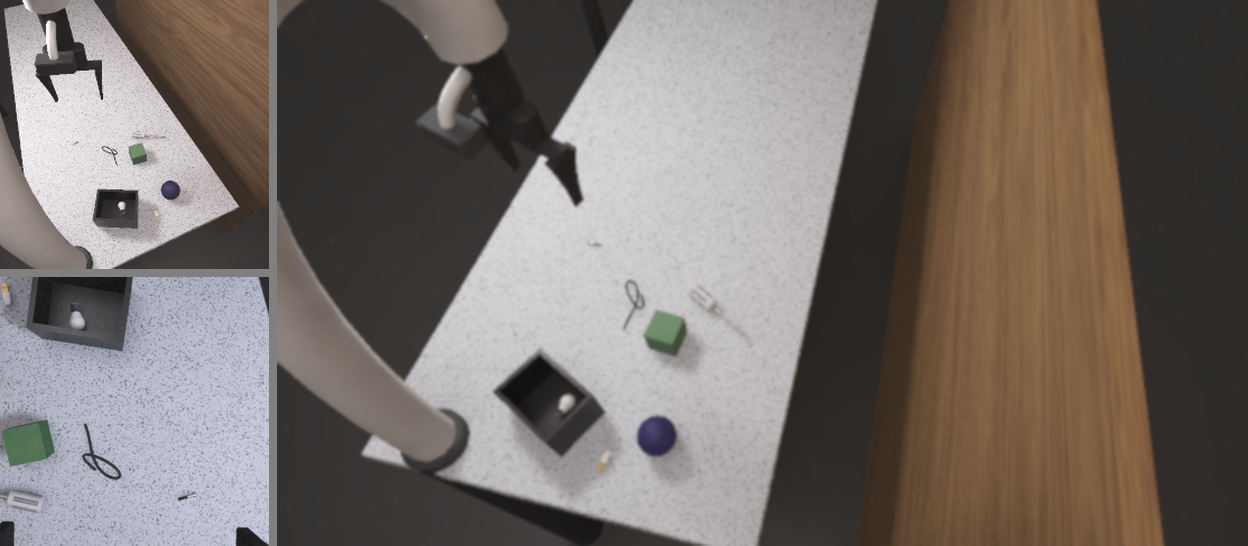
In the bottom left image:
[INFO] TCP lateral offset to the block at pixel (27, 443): left: 0.128 metres
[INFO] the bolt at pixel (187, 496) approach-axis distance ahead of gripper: 0.299 metres
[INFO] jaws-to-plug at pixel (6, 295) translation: left: 0.166 metres; up: 0.208 metres; forward: 0.279 metres
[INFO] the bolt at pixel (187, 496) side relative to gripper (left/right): right
